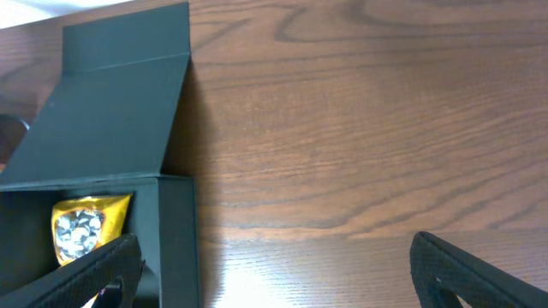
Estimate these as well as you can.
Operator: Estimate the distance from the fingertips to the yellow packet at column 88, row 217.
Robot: 12.8 inches
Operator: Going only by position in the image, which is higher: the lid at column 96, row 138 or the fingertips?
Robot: the lid at column 96, row 138
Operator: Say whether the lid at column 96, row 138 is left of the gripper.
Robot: yes
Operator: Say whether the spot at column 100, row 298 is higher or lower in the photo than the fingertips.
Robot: lower
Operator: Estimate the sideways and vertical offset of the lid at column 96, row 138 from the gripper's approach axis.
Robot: left: 7.9 inches, then down: 1.8 inches
